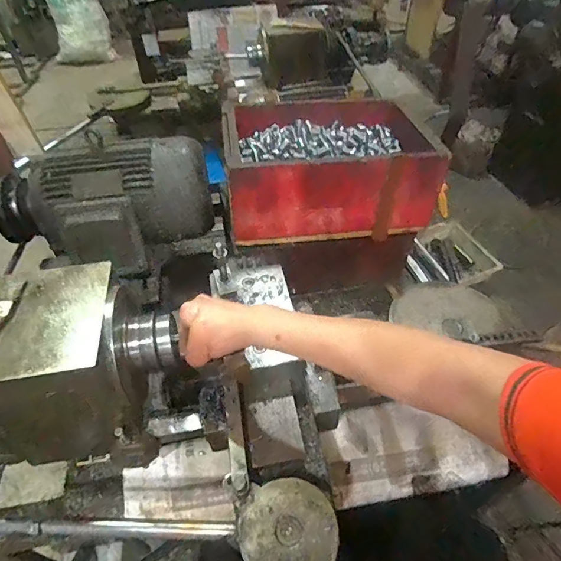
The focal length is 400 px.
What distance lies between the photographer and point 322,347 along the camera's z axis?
388 mm

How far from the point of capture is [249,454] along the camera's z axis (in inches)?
18.52

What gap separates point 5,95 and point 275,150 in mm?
550

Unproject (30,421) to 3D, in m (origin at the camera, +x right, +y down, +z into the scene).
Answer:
(-0.297, 0.168, 0.479)

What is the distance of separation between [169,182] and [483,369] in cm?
57.1

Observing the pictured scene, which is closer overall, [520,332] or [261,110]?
[520,332]

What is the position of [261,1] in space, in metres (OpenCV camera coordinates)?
(-0.116, -1.680, 2.429)

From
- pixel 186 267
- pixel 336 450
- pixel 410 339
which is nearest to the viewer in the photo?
pixel 410 339

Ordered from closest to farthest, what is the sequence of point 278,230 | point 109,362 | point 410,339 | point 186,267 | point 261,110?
1. point 410,339
2. point 109,362
3. point 278,230
4. point 261,110
5. point 186,267

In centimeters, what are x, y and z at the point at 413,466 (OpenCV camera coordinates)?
(20.3, 28.4, 61.6)

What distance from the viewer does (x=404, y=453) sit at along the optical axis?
24.37 inches

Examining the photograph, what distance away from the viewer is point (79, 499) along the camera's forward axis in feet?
1.986

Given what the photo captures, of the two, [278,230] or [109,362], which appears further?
[278,230]

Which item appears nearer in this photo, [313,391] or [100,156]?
[313,391]

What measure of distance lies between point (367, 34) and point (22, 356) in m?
1.346

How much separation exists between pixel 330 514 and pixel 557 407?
267mm

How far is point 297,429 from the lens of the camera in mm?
502

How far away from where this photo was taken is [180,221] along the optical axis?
2.450 feet

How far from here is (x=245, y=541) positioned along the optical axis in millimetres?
413

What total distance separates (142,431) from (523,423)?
44.9 cm

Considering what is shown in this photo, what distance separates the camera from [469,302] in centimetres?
64.9

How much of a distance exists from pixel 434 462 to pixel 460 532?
0.385 ft

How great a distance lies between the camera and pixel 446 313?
635 millimetres
